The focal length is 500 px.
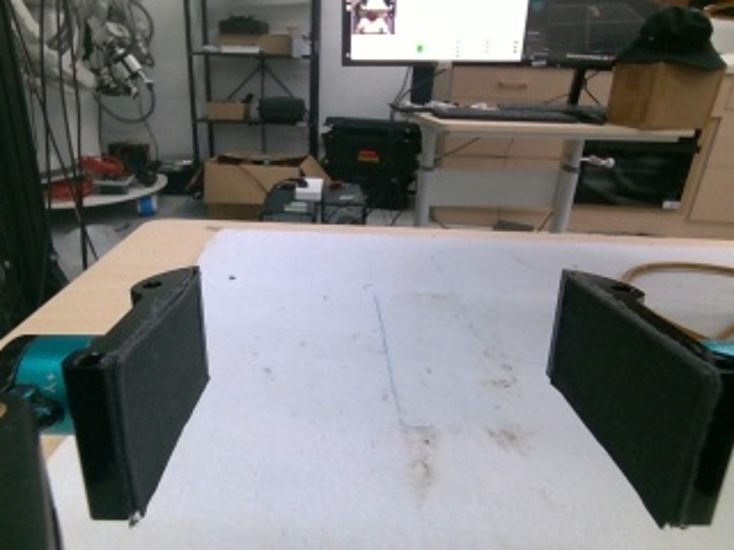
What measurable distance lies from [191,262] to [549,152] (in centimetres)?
246.6

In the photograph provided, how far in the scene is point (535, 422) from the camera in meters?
0.22

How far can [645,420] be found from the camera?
8.0 cm

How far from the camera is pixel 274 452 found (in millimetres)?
194

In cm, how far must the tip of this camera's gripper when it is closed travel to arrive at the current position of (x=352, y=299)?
21.3

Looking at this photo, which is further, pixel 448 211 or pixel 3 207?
pixel 448 211

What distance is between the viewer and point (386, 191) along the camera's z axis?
9.359 ft

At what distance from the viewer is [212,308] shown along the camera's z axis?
30.3 centimetres

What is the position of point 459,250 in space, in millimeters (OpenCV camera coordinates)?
(77, -20, 424)

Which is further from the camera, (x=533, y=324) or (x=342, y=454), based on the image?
(x=533, y=324)

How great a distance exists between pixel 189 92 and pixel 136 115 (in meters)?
0.35

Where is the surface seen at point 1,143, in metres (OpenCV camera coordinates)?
(-0.721, -0.261, 0.925)

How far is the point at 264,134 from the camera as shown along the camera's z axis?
3.07 meters

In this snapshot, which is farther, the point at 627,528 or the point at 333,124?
the point at 333,124

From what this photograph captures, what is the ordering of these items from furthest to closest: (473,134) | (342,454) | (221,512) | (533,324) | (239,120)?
(239,120) → (473,134) → (533,324) → (342,454) → (221,512)

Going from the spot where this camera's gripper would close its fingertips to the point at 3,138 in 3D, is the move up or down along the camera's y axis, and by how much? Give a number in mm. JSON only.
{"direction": "up", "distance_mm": 277}

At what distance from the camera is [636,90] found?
150.3 cm

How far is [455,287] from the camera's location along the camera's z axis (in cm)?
35.3

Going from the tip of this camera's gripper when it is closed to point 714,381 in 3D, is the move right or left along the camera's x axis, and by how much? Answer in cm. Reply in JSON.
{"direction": "right", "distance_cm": 4.4}

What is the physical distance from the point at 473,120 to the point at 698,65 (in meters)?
0.62

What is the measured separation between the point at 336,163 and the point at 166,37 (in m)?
1.25

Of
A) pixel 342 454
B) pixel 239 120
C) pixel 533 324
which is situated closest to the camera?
pixel 342 454

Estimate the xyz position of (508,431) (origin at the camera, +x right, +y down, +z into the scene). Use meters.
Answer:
(0.060, 0.067, 0.216)

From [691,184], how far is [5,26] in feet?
9.71

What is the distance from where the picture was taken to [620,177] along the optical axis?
2725 millimetres

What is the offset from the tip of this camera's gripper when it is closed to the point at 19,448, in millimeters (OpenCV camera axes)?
(-40, 12, -62)

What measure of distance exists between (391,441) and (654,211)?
117.12 inches
